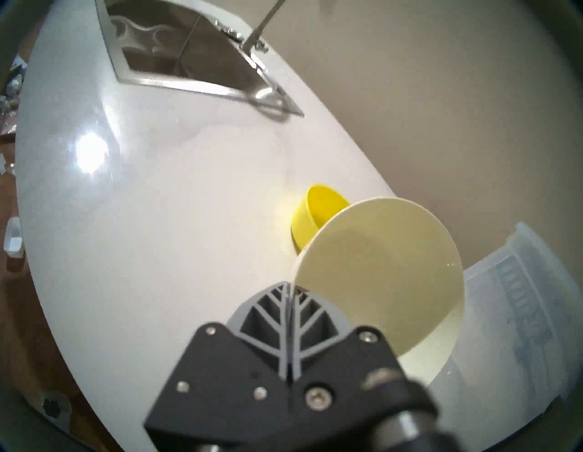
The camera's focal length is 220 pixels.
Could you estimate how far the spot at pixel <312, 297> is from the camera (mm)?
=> About 108 millimetres.
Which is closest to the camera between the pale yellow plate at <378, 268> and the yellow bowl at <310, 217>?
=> The pale yellow plate.
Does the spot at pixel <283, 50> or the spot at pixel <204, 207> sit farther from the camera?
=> The spot at pixel <283, 50>.
